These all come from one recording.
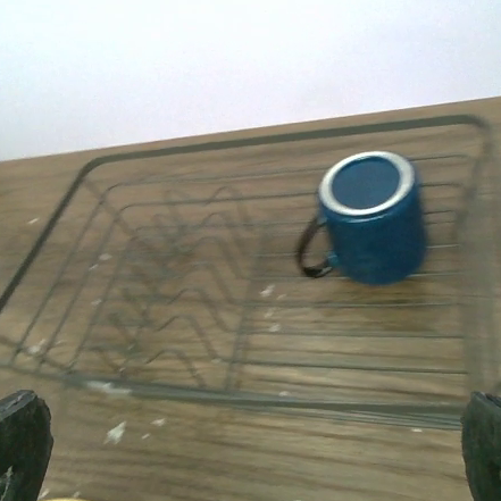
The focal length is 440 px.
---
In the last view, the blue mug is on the right.
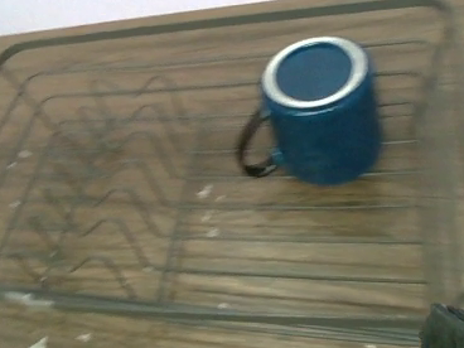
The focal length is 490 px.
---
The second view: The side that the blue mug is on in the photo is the right.
